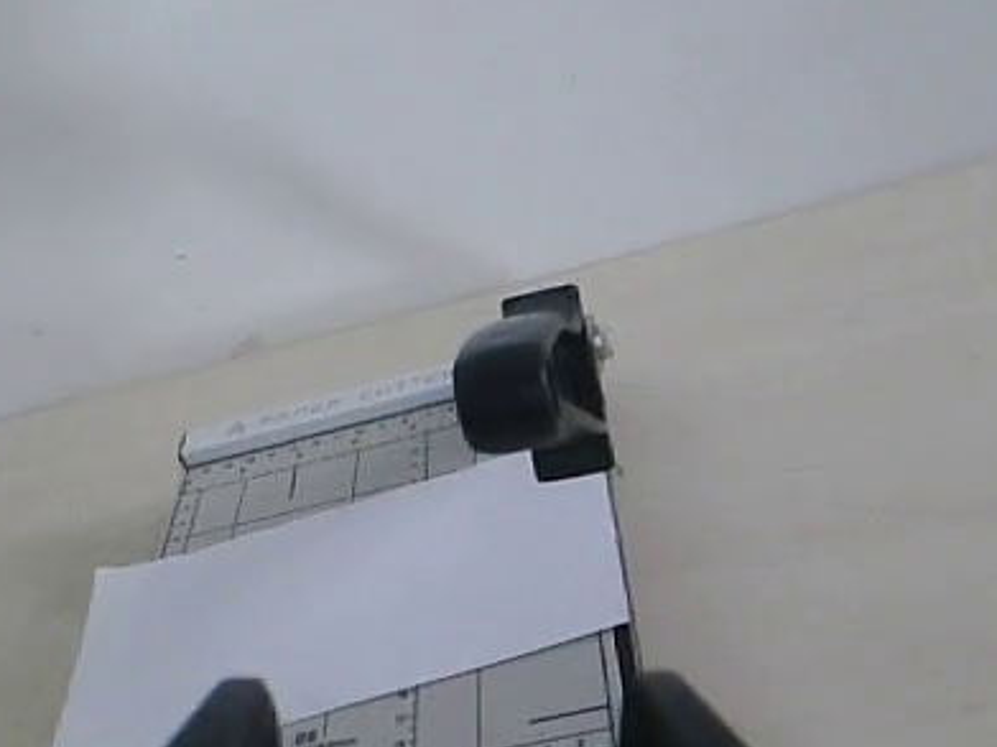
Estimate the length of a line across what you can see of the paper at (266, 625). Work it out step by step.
Actual size ≈ 20.6 cm
Endpoints: (71, 681), (614, 527)
Size in the image = sqrt((614 - 71)^2 + (681 - 527)^2) = 564 px
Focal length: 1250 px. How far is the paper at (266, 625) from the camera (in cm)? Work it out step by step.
Distance from the camera = focal length * actual size / size in the image = 1250 * 20.6 / 564 = 45.7 cm
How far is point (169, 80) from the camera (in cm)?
61.8
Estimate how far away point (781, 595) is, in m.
0.44
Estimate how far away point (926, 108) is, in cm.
62.4
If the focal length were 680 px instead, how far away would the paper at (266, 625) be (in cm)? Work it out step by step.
Distance from the camera = focal length * actual size / size in the image = 680 * 20.6 / 564 = 24.8 cm
